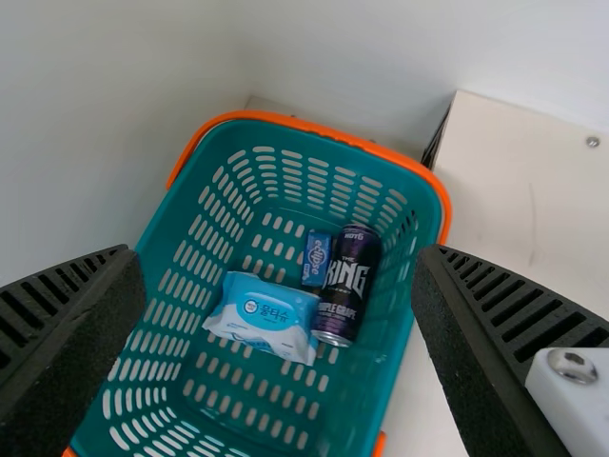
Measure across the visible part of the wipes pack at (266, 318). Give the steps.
Actual size ≈ 8.3 cm
Endpoints: (257, 347), (277, 285)
Size in pixels = √((277 − 257)² + (347 − 285)²) = 65 px
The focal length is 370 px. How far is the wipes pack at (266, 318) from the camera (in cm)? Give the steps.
Distance = focal length × actual size / size in pixels = 370 × 8.3 / 65 = 47.2 cm
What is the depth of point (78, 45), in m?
0.306
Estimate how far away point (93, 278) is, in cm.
9.5
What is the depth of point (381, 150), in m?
0.393
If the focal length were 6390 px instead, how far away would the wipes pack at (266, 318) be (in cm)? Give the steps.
Distance = focal length × actual size / size in pixels = 6390 × 8.3 / 65 = 816.0 cm
